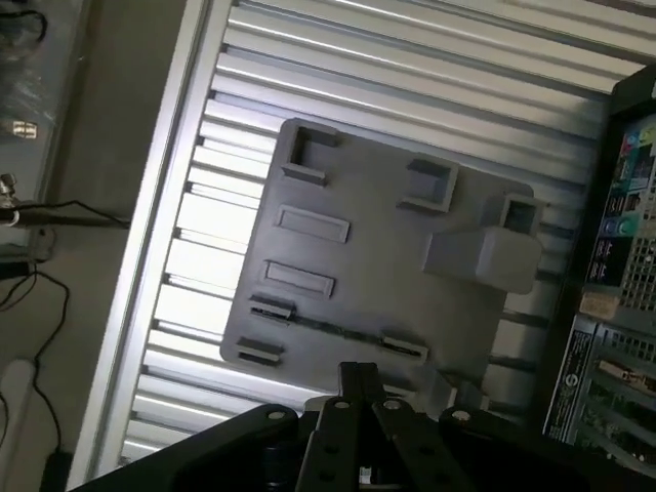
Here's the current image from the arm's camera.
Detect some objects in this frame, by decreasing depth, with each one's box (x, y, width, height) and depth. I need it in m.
- gray plastic board: [221, 120, 312, 279], 0.330 m
- black computer case: [528, 66, 128, 412], 0.303 m

